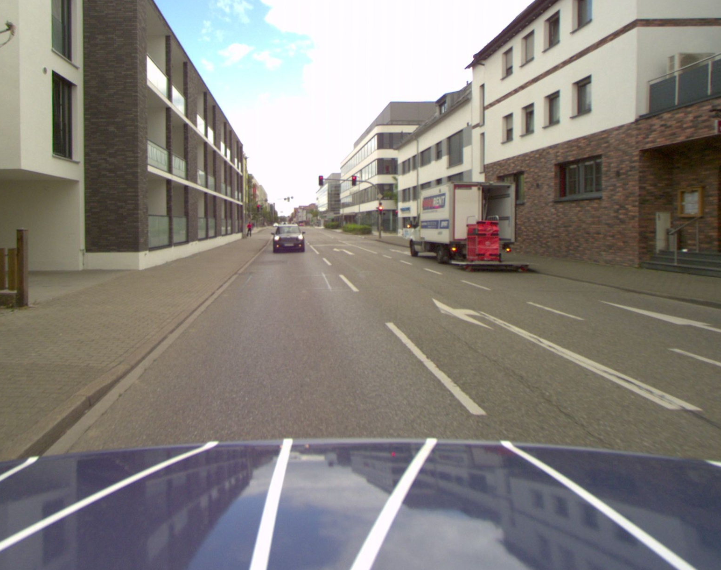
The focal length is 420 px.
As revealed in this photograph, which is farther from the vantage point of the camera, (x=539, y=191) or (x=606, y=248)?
(x=539, y=191)

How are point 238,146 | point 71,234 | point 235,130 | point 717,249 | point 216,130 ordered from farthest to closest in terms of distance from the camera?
1. point 238,146
2. point 235,130
3. point 216,130
4. point 717,249
5. point 71,234

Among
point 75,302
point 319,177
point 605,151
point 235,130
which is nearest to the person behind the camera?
point 75,302

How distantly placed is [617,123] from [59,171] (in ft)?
54.8

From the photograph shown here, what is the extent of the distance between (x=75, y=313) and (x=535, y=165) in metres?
17.5

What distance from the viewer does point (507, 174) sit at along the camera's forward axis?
67.1 feet

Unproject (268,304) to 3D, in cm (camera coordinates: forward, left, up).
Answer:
(881, 200, -40)

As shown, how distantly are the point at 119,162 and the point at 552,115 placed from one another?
1611 cm

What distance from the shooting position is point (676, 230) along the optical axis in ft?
45.6

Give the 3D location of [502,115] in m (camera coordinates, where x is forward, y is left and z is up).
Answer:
(20.55, -6.44, 8.02)

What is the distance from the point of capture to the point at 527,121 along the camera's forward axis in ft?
62.2

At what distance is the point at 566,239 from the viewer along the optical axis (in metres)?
16.9

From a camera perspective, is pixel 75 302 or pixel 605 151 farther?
pixel 605 151

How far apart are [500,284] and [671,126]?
6.13 m

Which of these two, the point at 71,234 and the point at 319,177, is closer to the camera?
the point at 71,234

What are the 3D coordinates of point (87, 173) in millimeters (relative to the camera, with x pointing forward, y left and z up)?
(11665, 8560, 3376)

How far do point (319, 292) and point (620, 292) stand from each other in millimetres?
7021

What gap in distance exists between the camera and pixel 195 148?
19.3 m

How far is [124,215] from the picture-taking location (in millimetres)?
12044

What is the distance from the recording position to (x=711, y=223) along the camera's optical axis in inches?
507

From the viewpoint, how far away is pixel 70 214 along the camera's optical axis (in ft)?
38.1

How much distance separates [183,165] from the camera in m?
17.4

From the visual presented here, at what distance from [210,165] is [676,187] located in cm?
2316
